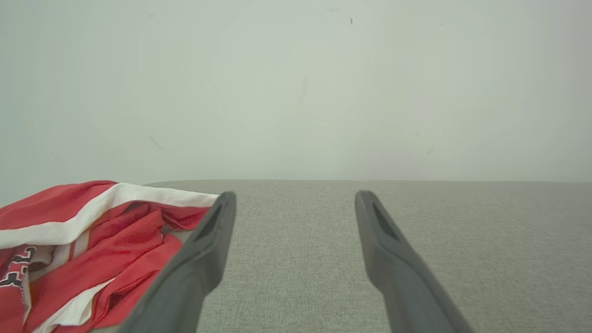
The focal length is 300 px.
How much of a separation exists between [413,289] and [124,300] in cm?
26.2

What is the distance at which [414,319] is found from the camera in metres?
0.065

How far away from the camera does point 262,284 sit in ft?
0.894

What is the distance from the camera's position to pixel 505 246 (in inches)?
12.32

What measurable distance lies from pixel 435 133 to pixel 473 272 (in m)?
0.394

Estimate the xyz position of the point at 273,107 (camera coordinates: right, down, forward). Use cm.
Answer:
(-4.5, -11.6, 59.6)

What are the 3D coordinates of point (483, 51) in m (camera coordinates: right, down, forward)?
(0.346, -0.213, 0.554)

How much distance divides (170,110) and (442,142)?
1.836ft

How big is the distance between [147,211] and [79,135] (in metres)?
0.445

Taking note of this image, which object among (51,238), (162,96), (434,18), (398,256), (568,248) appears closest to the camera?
(398,256)

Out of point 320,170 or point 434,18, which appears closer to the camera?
point 434,18

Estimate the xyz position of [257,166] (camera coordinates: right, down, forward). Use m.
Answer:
(-0.083, 0.001, 0.644)

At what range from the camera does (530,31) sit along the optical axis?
541 mm

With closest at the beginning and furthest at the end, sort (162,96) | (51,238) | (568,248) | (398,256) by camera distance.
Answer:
(398,256) → (51,238) → (568,248) → (162,96)

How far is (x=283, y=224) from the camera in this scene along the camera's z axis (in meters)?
0.357

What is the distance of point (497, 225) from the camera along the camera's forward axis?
0.348m

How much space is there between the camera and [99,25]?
54.4 cm

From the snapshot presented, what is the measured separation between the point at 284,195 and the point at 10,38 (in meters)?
0.625

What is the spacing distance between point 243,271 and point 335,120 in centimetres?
39.6

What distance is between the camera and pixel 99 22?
0.543m

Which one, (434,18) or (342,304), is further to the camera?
(434,18)

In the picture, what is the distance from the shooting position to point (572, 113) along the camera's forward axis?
23.46 inches
